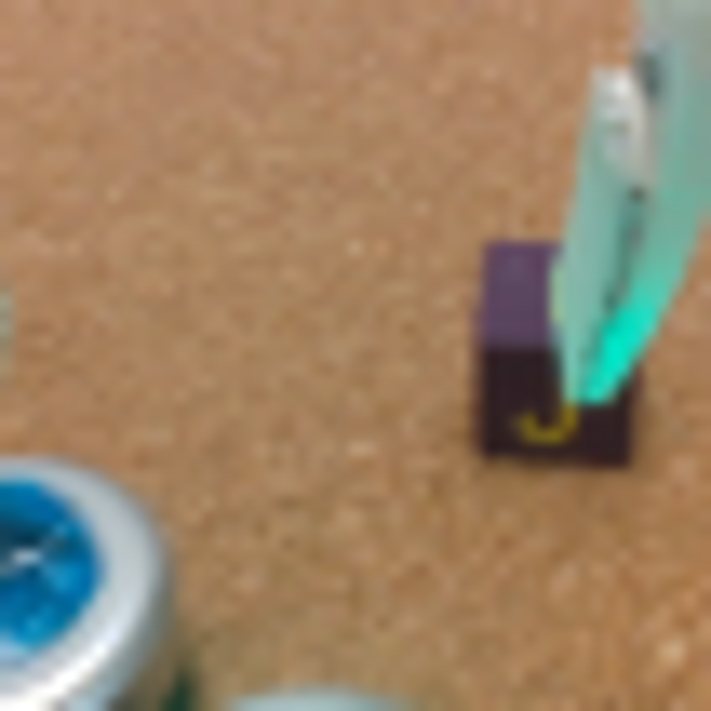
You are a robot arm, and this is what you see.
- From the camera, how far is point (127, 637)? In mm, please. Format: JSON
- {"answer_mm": 242}
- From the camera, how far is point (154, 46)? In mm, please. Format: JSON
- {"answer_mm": 464}
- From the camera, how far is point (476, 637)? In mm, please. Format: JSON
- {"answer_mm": 279}
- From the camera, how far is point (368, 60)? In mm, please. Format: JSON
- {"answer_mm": 447}
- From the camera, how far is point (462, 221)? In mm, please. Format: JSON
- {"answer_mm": 380}
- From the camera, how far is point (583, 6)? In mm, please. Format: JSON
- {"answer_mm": 462}
